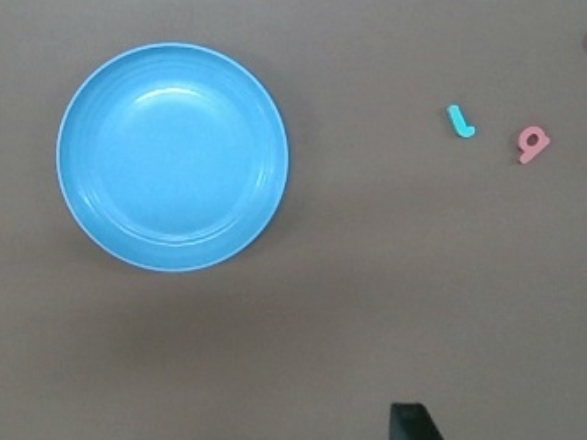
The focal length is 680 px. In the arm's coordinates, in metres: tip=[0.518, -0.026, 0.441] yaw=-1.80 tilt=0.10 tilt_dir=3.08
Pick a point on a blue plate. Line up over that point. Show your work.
Blue plate: pixel (171, 143)
Going straight down, the gripper lands at: (213, 139)
Offset right in the picture ≈ -0.037 m
Offset up in the picture ≈ -0.003 m
Picture right, in the arm's axes = (cos(yaw), sin(yaw)) = (cos(-1.80), sin(-1.80)) = (-0.227, -0.974)
Picture up, in the arm's axes = (-sin(yaw), cos(yaw)) = (0.974, -0.227)
Move = offset right × picture right + offset up × picture up = -0.037 × (-0.227, -0.974) + (-0.003) × (0.974, -0.227) = (0.005, 0.037) m
Target = tip + move = (0.518, -0.026) + (0.005, 0.037) = (0.523, 0.011) m
Length of the move = √(0.005² + 0.037²) = 0.037 m
Lined up before moving (within 0.02 m)? 0.037 ≥ 0.02, so no
